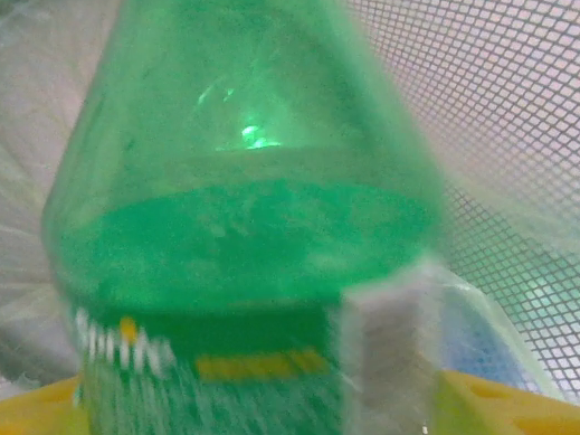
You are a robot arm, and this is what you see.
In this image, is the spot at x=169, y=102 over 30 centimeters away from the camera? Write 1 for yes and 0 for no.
0
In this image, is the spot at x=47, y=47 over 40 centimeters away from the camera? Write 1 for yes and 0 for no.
0
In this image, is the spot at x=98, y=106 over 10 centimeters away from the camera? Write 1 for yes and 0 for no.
1
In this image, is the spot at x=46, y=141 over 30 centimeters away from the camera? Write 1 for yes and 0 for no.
0
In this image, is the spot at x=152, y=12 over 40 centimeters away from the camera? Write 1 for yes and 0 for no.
0
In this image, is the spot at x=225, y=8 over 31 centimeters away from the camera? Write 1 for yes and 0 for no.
0
